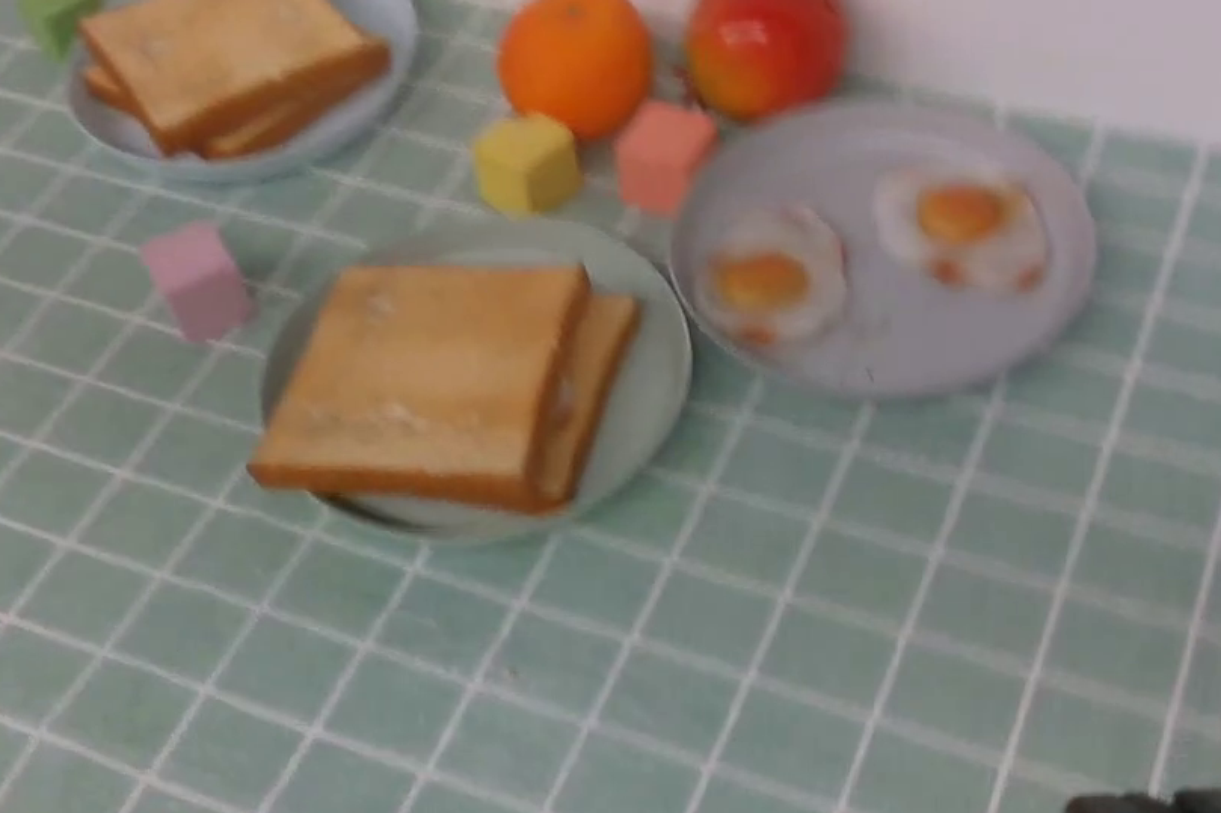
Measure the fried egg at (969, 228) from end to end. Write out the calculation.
Real size ≈ 7.5 cm
Edges: (876, 220), (1046, 236)
Size in pixels = √((1046 - 876)² + (236 - 220)²) = 171 px
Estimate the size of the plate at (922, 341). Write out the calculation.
Real size ≈ 18.4 cm
Edges: (681, 213), (1090, 291)
Size in pixels = √((1090 - 681)² + (291 - 213)²) = 416 px
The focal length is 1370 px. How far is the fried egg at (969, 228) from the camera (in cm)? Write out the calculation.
Distance = focal length × real size / size in pixels = 1370 × 7.5 / 171 = 60.1 cm
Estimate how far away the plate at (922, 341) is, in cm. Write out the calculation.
Distance = focal length × real size / size in pixels = 1370 × 18.4 / 416 = 60.6 cm
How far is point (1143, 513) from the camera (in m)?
0.533
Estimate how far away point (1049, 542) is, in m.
0.530
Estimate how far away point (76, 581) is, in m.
0.564
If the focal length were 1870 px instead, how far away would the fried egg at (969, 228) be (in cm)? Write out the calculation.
Distance = focal length × real size / size in pixels = 1870 × 7.5 / 171 = 82.0 cm
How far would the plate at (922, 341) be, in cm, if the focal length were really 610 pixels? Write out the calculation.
Distance = focal length × real size / size in pixels = 610 × 18.4 / 416 = 27.0 cm
